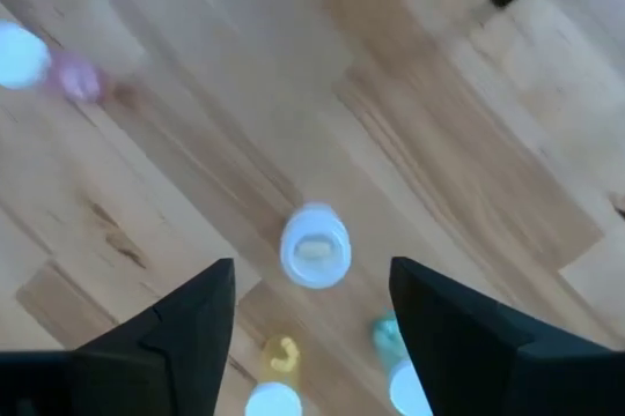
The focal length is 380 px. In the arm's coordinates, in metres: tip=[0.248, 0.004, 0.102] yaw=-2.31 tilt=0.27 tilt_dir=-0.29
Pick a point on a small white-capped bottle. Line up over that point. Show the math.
Small white-capped bottle: pixel (19, 62)
Spot straight below the gripper: (324, 216)
Gap right in the image: about -0.134 m
Gap up in the image: about 0.074 m
Image right, in the arm's axes = (cos(yaw), sin(yaw)) = (cos(-2.31), sin(-2.31)) = (-0.674, -0.739)
Image up, in the arm's axes = (-sin(yaw), cos(yaw)) = (0.739, -0.674)
Move = gap right * image right + gap up * image up = -0.134 * (-0.674, -0.739) + 0.074 * (0.739, -0.674) = (0.145, 0.049) m
Target = tip + move = (0.248, 0.004) + (0.145, 0.049) = (0.393, 0.053) m
Length of the move = sqrt(0.145^2 + 0.049^2) = 0.153 m
Lined up already (within 0.02 m)? 0.153 >= 0.02, so no
